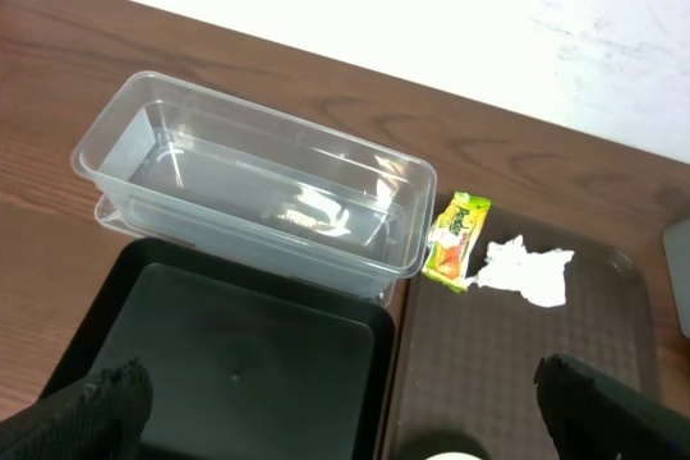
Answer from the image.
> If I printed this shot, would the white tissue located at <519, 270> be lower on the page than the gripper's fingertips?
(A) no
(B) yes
(A)
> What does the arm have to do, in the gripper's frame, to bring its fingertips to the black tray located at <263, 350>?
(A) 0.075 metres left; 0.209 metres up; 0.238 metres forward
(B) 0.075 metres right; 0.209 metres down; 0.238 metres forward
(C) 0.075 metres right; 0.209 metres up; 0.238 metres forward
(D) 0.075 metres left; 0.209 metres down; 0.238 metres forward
(D)
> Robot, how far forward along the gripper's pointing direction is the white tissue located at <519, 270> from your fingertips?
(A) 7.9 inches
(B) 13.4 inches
(B)
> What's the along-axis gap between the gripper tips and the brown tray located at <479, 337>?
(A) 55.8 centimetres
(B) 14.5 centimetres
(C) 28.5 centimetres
(C)
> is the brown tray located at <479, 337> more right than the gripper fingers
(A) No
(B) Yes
(B)
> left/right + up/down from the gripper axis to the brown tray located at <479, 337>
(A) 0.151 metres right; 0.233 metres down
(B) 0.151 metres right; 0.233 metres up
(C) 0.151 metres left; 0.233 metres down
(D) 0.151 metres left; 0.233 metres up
(A)
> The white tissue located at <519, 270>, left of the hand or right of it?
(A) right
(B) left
(A)
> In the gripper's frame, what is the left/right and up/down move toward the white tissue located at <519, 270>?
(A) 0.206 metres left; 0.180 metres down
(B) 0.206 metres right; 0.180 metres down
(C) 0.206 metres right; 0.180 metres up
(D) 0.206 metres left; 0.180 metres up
(B)
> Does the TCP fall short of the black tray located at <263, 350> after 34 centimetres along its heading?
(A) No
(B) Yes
(A)
